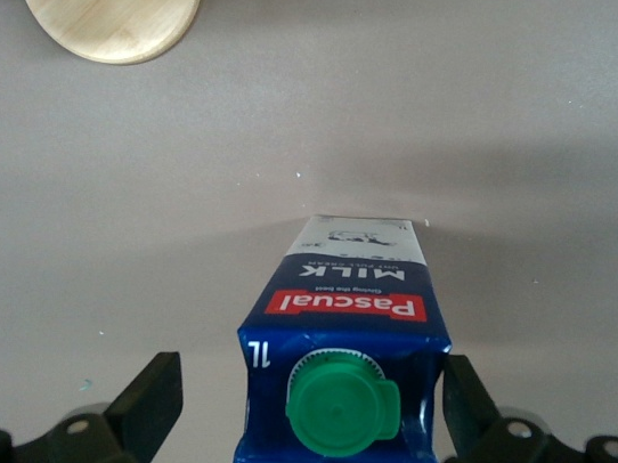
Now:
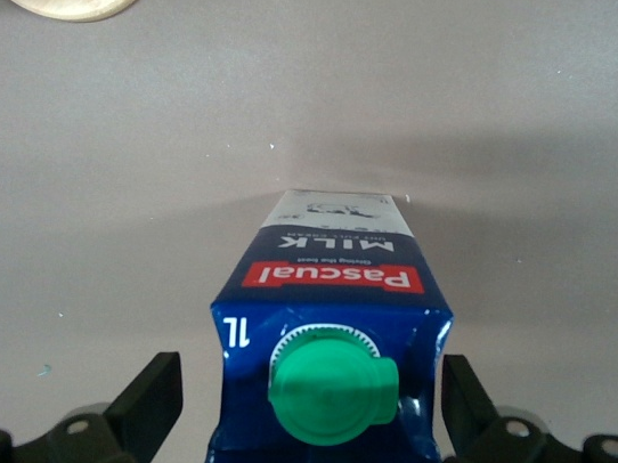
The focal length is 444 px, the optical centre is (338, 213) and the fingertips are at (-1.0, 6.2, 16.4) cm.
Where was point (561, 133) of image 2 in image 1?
[573, 160]
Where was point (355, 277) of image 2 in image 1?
[365, 306]
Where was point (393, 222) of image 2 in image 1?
[408, 250]
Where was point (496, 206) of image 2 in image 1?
[512, 229]
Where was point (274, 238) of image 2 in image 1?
[296, 267]
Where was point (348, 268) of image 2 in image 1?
[360, 297]
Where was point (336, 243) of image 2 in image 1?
[352, 272]
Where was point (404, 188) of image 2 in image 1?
[423, 213]
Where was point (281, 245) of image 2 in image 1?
[301, 274]
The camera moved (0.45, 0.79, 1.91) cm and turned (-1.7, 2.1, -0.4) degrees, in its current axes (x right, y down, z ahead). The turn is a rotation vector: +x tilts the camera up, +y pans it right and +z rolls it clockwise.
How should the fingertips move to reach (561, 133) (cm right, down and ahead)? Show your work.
Match in image 1: (573, 160)
Lens distortion: small
Without the rotation = (573, 160) rotated by (1.7, -2.1, 0.4) degrees = (554, 149)
Shift in y = 149 - 133 = 16 px
Pixels from centre = 149 - 213 = -64 px
Depth = (focal length * move down - pixels from centre * move ahead) / shift = (444 * 0.79 - (-64) * 1.91) / 16 = (350.76 - (-122.24)) / 16 = 473 / 16 = 29.6 cm
Right of the camera = (x - centre x) * depth / focal length = (561 - 338) * 29.6 / 444 = 14.9 cm
Down from the camera = (y - centre y) * depth / focal length = (133 - 213) * 29.6 / 444 = -5.3 cm
From the fingertips = (right, down, depth) - fingertips = (14.9, -5.3, 29.6) - (-1.0, 6.2, 16.4) = (15.9, -11.5, 13.2) cm
Between the fingers? no
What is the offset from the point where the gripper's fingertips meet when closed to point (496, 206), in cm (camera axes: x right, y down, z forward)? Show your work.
Match in image 1: (512, 229)
Lens distortion: small, but the point shifts too little to triangulate reliably
Depth ≈ 31.6 cm
Right of the camera = (x - centre x) * depth / focal length = (496 - 338) * 31.6 / 444 = 11.2 cm
Down from the camera = (y - centre y) * depth / focal length = (206 - 213) * 31.6 / 444 = -0.5 cm
From the fingertips = (right, down, depth) - fingertips = (11.2, -0.5, 31.6) - (-1.0, 6.2, 16.4) = (12.2, -6.7, 15.2) cm
Between the fingers? no
